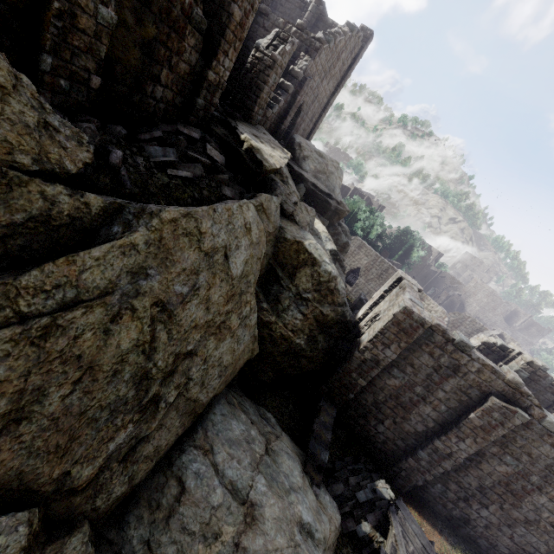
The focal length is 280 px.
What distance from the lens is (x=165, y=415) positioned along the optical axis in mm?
6922

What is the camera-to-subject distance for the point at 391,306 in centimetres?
1266

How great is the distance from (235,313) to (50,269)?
510 cm

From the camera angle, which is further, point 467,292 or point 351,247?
point 467,292

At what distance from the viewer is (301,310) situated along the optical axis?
1184cm

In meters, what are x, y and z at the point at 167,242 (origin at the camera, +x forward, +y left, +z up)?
(6.00, 2.37, 0.74)

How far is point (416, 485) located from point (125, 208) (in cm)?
1666

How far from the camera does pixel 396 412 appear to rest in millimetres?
13016

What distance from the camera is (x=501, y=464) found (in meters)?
11.9

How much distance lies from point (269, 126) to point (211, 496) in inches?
742

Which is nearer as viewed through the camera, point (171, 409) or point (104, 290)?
point (104, 290)

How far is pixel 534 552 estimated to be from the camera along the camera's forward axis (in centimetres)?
1241

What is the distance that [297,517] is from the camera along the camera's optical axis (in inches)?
306

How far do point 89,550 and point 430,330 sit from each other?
12159mm

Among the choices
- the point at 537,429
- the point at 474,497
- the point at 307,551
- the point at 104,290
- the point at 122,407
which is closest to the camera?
the point at 104,290

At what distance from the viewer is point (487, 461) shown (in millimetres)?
12117

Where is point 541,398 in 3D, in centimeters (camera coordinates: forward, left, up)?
(1916, -1829, -841)

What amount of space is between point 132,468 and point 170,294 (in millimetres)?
4073

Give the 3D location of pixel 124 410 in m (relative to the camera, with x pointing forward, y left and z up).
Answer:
(5.82, 3.21, -2.81)

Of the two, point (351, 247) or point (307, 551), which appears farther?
point (351, 247)

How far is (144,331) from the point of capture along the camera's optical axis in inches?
226

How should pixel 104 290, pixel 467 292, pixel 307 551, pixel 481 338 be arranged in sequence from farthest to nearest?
pixel 467 292 → pixel 481 338 → pixel 307 551 → pixel 104 290

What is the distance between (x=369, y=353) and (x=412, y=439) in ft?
15.8
